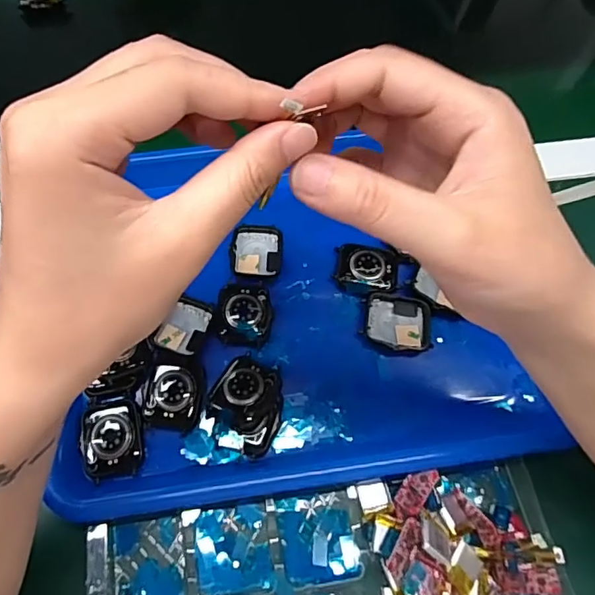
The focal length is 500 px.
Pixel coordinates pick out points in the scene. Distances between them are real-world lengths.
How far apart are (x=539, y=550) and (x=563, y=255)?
0.21 metres

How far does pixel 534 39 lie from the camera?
1.70 m

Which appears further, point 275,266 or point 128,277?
point 275,266

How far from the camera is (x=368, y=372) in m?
0.35

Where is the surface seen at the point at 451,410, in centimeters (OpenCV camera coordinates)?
(9.6, 6.9, 35.3)

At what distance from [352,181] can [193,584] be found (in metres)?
0.26

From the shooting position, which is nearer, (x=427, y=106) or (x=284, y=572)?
(x=427, y=106)

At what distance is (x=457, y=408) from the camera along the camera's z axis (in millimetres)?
353

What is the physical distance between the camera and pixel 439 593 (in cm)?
29.7

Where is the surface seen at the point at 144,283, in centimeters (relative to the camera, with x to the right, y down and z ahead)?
(-4.3, -0.4, 13.7)

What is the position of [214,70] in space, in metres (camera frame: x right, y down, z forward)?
(-0.023, -0.063, 0.130)

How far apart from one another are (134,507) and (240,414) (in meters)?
0.08

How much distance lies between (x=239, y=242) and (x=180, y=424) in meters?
0.14

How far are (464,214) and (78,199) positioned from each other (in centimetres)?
11.8

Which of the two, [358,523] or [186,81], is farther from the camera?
[358,523]

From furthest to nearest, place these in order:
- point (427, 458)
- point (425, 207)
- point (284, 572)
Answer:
point (427, 458)
point (284, 572)
point (425, 207)

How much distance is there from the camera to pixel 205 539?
31.5 centimetres

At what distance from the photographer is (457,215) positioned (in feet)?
0.54

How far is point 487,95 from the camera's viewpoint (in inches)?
6.76

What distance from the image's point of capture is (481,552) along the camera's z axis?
309 mm

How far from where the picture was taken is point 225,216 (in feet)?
0.47

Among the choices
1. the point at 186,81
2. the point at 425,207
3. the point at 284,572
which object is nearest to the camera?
the point at 186,81

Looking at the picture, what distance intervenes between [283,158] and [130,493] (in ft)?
0.79
